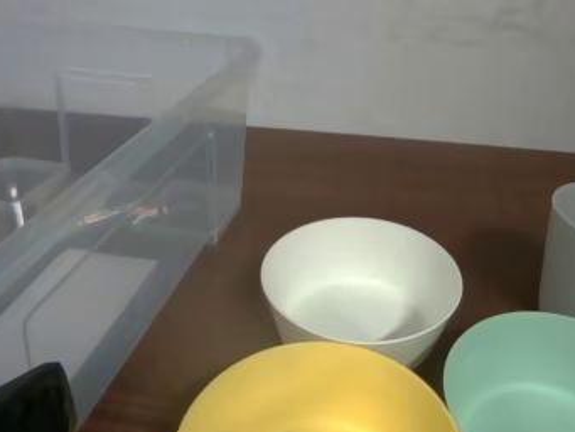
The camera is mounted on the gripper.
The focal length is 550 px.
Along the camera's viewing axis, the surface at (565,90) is 546 mm out.
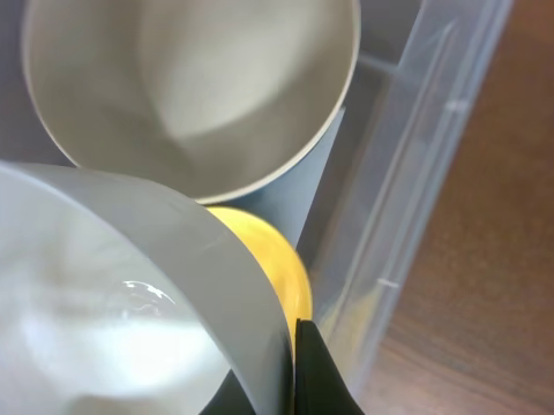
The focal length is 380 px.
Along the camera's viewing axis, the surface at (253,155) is 247 mm out.
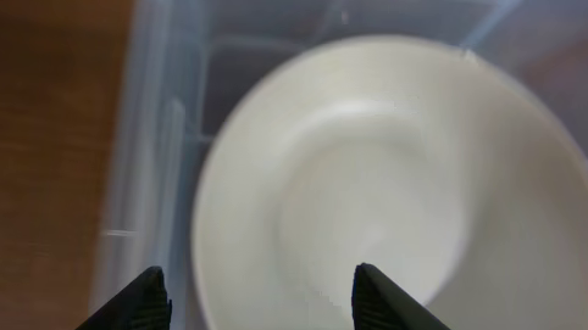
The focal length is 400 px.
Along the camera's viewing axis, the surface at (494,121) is 236 mm out.
